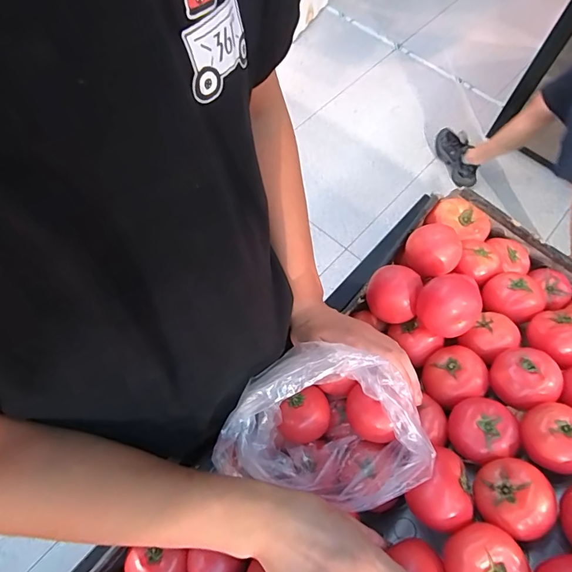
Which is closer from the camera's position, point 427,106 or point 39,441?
point 39,441

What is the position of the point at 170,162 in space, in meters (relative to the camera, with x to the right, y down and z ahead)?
(-0.066, -0.070, 0.229)

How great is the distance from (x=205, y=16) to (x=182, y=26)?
0.055 feet

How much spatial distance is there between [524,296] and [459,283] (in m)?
0.104

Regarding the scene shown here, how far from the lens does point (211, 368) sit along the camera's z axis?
0.352 m

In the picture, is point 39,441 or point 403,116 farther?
point 403,116

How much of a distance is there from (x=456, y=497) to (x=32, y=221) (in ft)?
1.324

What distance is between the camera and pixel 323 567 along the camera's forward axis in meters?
0.320

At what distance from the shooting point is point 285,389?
1.225 ft

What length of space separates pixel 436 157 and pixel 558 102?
23.80 inches

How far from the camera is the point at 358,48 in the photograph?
2.142 m

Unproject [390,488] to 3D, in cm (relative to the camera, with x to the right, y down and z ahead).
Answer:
(9.9, 19.2, 38.0)

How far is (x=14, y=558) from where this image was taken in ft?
3.713

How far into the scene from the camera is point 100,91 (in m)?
0.189

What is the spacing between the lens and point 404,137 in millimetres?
1899

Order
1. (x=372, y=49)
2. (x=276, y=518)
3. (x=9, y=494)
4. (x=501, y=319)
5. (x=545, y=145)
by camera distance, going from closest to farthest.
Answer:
(x=9, y=494) < (x=276, y=518) < (x=501, y=319) < (x=545, y=145) < (x=372, y=49)

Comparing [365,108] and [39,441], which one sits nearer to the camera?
[39,441]

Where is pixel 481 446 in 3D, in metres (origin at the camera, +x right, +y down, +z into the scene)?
(0.196, 0.161, 0.402)

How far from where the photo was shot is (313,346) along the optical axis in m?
0.386

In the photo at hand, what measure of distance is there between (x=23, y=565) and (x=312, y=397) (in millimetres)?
1217

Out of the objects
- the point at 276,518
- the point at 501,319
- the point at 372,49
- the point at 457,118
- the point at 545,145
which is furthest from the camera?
the point at 372,49

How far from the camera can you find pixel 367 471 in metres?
0.410

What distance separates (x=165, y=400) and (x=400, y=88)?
211.9 centimetres
